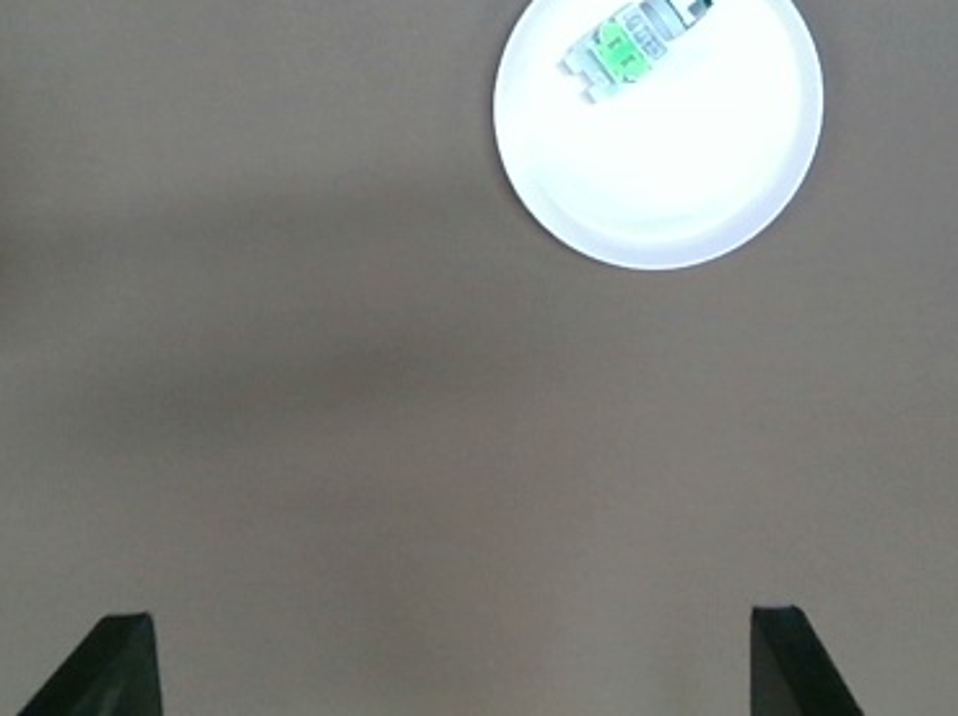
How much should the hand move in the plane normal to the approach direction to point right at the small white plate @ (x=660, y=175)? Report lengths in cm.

9.6 right, 6.2 up

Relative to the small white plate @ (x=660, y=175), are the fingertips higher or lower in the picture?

lower

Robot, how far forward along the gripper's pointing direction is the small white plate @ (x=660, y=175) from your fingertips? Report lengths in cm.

42.8

